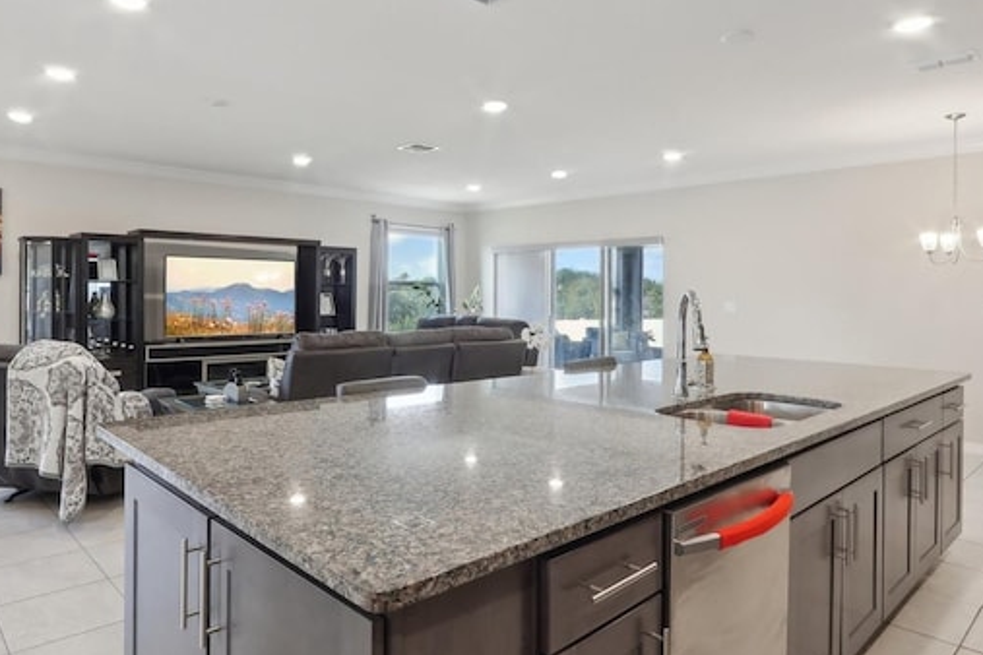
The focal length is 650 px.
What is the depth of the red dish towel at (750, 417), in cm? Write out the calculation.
Opposite edges: (725, 416), (774, 423)
True size: about 15.1 cm
Apparent size = sqrt((774 - 725)^2 + (423 - 416)^2) = 49 px
Distance = focal length * true size / apparent size = 650 * 15.1 / 49 = 200.3 cm
